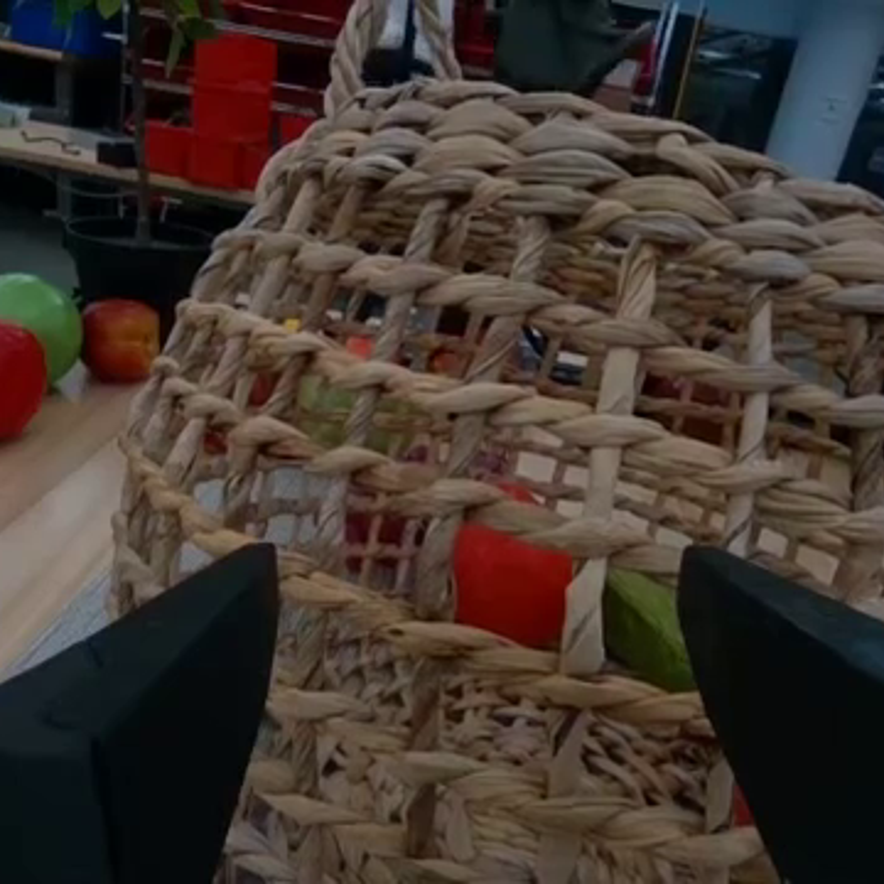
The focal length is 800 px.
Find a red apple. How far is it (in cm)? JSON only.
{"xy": [116, 320], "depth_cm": 61.6}
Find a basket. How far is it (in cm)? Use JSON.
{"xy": [821, 430], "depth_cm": 15.6}
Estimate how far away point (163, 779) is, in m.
0.069
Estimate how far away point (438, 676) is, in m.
0.149
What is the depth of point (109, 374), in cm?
62.6
